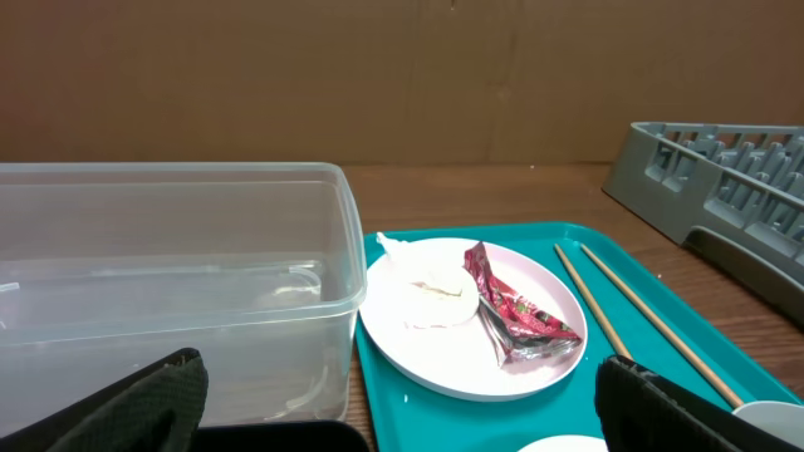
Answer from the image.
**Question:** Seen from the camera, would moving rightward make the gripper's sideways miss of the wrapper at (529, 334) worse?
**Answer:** No.

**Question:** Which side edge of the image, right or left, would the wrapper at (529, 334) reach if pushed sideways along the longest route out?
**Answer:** Left.

